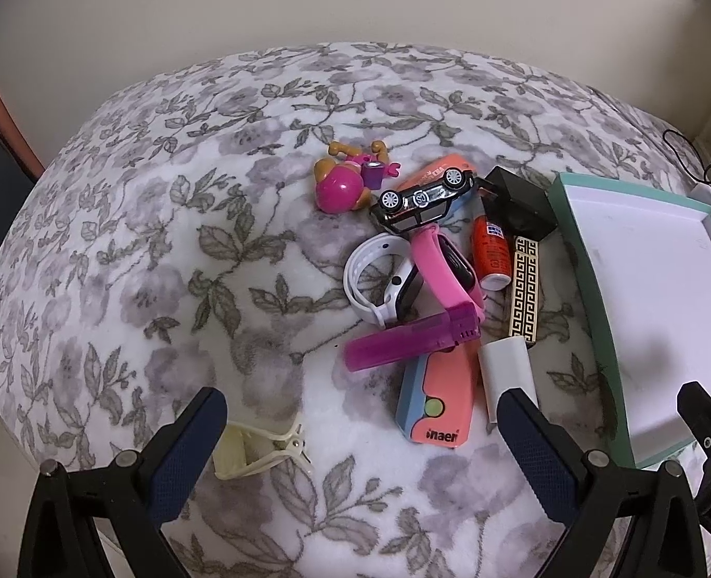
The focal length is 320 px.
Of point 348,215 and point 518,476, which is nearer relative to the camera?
point 518,476

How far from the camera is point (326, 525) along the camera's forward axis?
14.5 centimetres

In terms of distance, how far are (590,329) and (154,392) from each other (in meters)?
0.312

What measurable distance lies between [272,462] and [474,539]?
0.422 feet

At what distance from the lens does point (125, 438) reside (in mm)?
172

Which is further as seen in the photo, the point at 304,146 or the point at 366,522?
the point at 304,146

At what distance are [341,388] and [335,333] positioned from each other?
35 millimetres

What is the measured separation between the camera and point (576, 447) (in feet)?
0.207

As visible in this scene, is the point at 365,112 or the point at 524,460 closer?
the point at 524,460

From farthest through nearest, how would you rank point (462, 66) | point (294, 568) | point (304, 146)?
point (462, 66), point (304, 146), point (294, 568)

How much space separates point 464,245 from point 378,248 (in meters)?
0.063

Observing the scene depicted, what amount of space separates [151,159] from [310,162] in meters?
0.222

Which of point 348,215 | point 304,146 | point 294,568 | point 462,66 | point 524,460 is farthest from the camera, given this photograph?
point 462,66

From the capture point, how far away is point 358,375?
0.608ft

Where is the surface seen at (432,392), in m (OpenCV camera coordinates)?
(0.041, 0.054, 0.159)

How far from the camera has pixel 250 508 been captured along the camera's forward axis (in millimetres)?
150

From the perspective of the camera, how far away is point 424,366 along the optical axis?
167 mm

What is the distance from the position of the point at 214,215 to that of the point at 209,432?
21.1 cm

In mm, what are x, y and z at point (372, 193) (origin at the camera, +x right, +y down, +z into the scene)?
(13, -76, 247)

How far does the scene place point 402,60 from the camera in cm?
35.8

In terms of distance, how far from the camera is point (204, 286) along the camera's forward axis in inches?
8.73

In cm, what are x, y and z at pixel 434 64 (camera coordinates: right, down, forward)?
(10.6, -30.8, 34.9)

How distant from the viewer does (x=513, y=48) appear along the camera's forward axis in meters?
0.345
